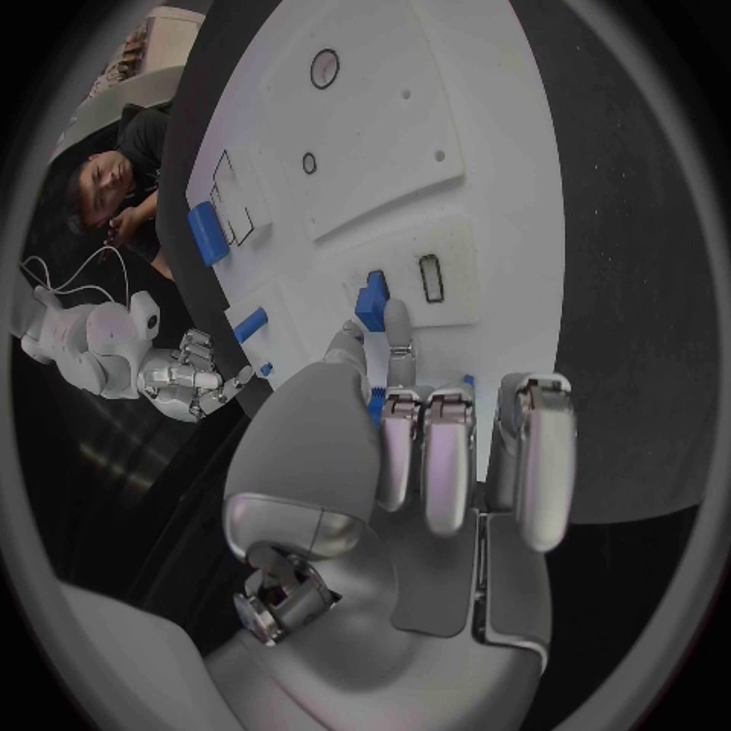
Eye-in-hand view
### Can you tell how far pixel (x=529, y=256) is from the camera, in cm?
about 8.4 cm

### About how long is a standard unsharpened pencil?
A standard unsharpened pencil is about 19 centimetres long.

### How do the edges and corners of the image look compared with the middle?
The corners fade to black around a rounded, fisheye-like view, while the middle is brighter.

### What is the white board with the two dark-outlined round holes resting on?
It is resting on the white tabletop.

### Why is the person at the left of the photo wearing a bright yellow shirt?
The person's shirt is not yellow; it is black.

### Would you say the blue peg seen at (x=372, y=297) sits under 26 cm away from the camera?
yep

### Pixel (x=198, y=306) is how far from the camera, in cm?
about 40.8 cm

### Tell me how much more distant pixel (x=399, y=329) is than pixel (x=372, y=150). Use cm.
about 4.0 cm

